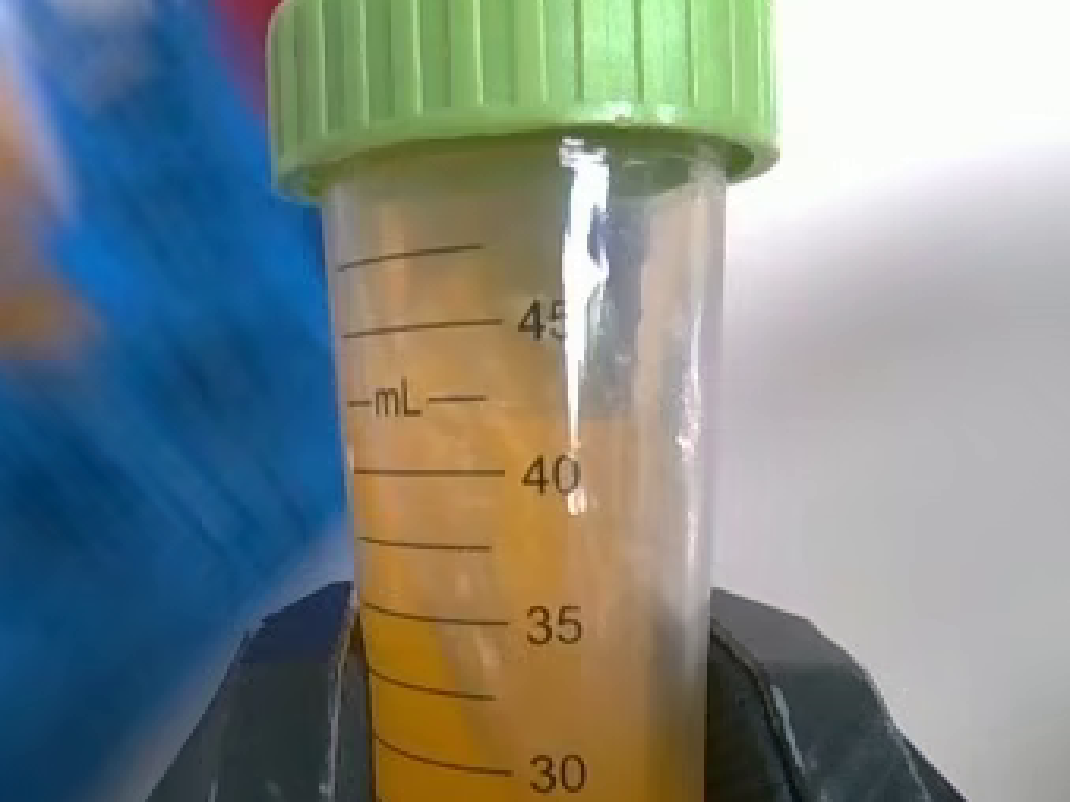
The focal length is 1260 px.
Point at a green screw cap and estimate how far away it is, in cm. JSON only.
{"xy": [582, 23], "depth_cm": 7.2}
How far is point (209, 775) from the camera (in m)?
0.072
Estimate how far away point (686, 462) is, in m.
0.080
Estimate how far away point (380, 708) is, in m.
0.087
